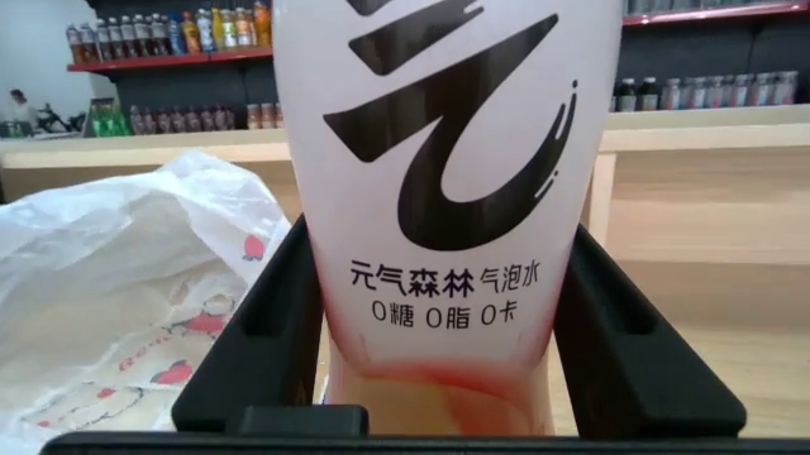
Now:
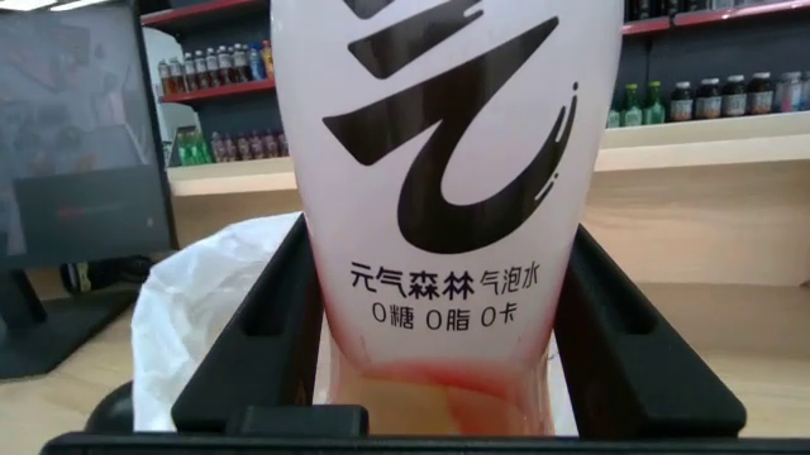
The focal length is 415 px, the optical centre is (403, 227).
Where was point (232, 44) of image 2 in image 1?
[150, 14]
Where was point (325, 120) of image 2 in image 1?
on the gripper
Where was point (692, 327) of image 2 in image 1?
hidden
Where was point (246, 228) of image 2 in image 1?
[42, 197]
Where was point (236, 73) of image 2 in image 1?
[154, 45]
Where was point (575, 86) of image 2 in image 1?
on the gripper
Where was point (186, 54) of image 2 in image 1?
[99, 21]
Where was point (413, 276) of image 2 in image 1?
moved
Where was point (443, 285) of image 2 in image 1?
moved
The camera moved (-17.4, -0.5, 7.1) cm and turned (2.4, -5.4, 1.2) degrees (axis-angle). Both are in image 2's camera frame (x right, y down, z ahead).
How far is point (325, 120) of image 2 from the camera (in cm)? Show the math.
In image 1: it moves with the camera, so can't triangulate
Estimated depth ≈ 6.7 cm
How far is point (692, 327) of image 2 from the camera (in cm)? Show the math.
In image 1: hidden, so can't triangulate
Estimated depth ≈ 39.1 cm
